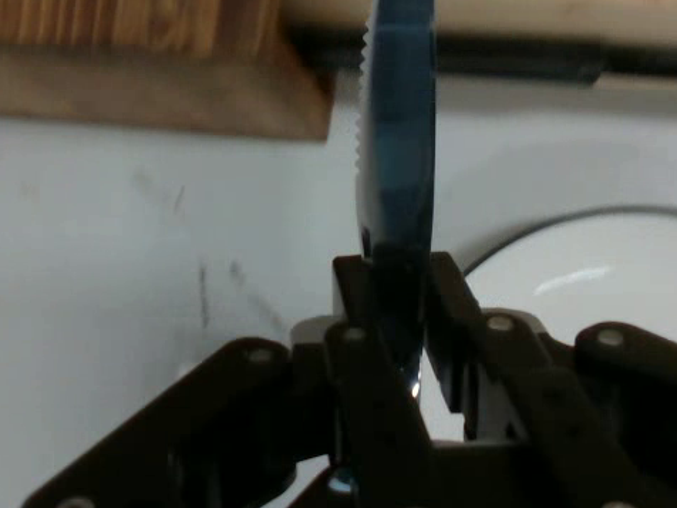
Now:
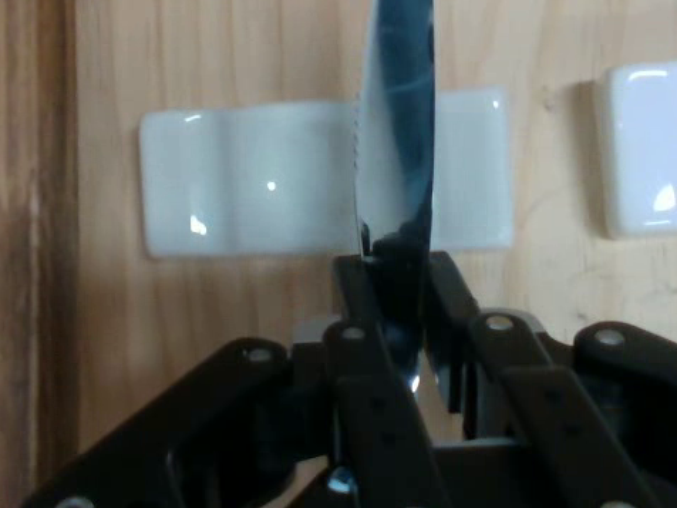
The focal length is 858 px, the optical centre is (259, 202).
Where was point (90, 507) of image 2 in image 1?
on the gripper
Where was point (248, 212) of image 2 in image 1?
out of view
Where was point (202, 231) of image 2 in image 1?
out of view
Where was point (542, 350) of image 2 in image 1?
on the gripper
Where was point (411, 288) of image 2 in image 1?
moved
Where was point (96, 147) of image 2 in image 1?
out of view
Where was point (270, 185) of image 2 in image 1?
out of view
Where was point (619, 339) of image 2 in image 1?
on the gripper
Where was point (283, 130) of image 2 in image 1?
out of view
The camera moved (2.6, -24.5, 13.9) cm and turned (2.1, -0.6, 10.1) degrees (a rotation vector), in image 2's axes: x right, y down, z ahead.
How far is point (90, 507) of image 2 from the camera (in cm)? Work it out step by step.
Same point in image 1: it moves with the camera, so can't triangulate
Depth by eye ≈ 10.4 cm
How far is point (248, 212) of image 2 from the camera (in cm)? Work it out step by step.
Same point in image 1: out of view, so can't triangulate
Depth by eye ≈ 23.9 cm
